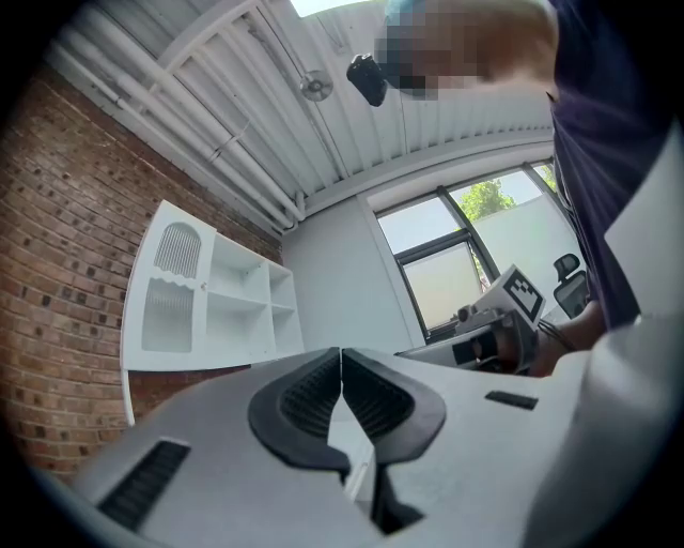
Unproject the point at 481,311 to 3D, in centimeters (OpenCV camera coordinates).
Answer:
(16.0, 4.5, 15.0)

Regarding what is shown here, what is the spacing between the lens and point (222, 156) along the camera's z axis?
0.858m

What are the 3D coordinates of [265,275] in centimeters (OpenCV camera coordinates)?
(-51.0, 1.9, 100.3)

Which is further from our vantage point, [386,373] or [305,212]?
[305,212]

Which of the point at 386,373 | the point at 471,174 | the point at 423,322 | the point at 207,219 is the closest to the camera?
the point at 386,373

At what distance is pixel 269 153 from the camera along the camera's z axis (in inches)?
48.85

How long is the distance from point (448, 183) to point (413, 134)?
0.798 m

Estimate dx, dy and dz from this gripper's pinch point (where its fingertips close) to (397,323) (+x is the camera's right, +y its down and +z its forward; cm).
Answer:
(42.4, 35.6, 111.4)

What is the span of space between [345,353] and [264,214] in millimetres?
1688

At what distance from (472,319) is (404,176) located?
196.5 cm

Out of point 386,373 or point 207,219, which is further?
point 207,219

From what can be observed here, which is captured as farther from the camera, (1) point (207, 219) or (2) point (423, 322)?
(2) point (423, 322)

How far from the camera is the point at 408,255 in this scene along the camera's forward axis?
5.505 ft

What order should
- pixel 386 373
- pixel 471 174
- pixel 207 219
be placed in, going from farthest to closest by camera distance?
pixel 471 174
pixel 207 219
pixel 386 373

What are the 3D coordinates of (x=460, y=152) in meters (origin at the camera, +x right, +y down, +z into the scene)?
(1.398, -1.439, 1.408)

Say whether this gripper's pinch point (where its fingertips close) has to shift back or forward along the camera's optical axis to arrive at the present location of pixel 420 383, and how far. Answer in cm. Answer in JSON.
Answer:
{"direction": "back", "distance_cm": 5.1}

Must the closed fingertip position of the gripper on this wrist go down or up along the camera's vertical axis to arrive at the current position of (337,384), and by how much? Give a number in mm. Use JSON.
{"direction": "down", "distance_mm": 24}

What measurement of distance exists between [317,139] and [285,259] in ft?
4.255

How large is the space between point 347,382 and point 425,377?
55 millimetres

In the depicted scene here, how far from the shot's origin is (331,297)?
1467 mm

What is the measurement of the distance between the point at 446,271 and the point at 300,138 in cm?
199.4

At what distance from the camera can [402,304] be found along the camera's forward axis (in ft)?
4.107

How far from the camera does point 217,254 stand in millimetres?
833

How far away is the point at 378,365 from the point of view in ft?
0.258

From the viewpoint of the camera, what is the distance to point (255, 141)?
109.1 centimetres

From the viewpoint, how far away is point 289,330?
1.132 m

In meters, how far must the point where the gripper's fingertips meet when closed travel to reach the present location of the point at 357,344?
1.279
